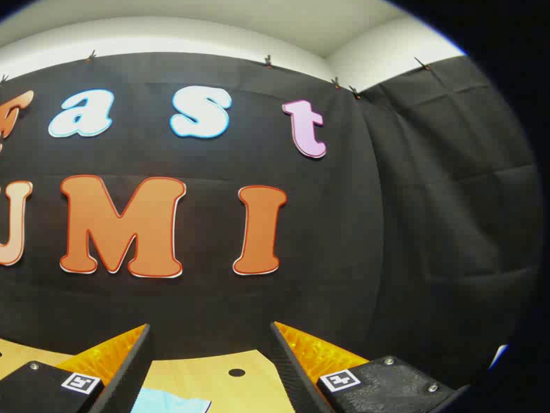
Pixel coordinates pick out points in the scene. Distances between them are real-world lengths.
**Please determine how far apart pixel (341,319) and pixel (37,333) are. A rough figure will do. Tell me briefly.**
The straight-line distance between pixel (341,319) and pixel (37,333) is 112 centimetres.

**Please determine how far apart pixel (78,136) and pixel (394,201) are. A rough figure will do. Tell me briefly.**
The straight-line distance between pixel (78,136) and pixel (394,201) is 122 centimetres.

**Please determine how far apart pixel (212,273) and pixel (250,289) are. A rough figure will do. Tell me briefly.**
The straight-line distance between pixel (212,273) and pixel (250,289) is 14 centimetres.

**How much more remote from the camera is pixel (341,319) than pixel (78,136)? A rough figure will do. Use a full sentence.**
The depth of pixel (341,319) minus the depth of pixel (78,136) comes out to 31 centimetres.

